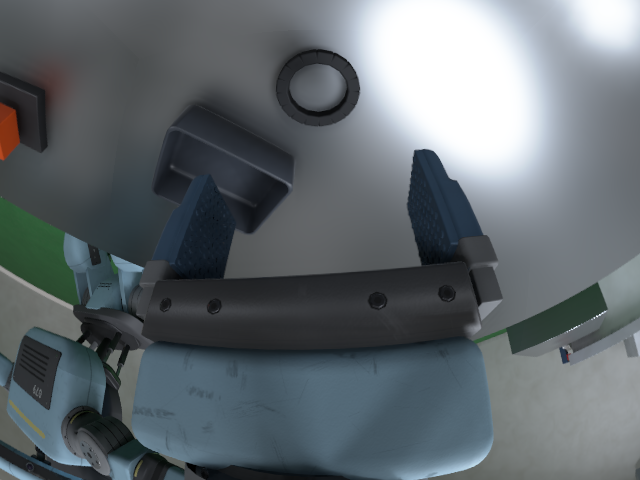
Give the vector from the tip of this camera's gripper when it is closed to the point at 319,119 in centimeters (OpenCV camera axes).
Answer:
(0.3, -7.5, 7.9)

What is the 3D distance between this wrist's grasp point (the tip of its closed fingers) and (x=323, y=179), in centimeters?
15.2

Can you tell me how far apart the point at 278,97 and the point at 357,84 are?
6.3cm

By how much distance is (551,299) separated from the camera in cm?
59.7

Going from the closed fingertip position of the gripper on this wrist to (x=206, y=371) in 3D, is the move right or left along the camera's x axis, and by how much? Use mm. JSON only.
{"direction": "left", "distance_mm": 24}

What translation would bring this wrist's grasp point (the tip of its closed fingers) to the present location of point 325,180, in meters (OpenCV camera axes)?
(0.009, -0.038, 0.148)

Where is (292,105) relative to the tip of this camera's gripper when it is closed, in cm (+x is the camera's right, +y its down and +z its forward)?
(-1.9, -8.3, 6.8)

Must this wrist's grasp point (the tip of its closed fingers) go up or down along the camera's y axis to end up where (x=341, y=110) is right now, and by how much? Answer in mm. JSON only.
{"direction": "up", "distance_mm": 80}

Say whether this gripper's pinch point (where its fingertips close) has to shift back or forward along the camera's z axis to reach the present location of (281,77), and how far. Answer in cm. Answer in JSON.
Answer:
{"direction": "forward", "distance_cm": 4.8}

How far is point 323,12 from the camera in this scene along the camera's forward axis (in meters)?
0.14

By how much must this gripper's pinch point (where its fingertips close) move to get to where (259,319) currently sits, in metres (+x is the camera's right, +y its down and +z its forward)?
(-0.012, 0.045, -0.065)

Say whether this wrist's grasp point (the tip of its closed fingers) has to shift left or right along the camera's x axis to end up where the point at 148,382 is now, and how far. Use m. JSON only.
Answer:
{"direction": "left", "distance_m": 0.043}

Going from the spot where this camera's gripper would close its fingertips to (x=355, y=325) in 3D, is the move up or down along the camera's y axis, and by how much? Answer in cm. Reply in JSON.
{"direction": "down", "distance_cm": 4.5}

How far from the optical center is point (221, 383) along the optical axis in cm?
5.4

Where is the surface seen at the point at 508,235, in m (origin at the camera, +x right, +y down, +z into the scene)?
(0.295, -0.007, 0.348)

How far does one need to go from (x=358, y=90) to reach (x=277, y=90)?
0.06 m

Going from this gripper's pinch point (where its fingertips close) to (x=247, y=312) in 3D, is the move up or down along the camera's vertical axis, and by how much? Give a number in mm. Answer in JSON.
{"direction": "down", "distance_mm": 44}

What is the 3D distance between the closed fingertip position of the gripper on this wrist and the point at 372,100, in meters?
0.13

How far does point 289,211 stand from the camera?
0.32m

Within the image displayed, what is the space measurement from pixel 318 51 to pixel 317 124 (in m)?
0.06
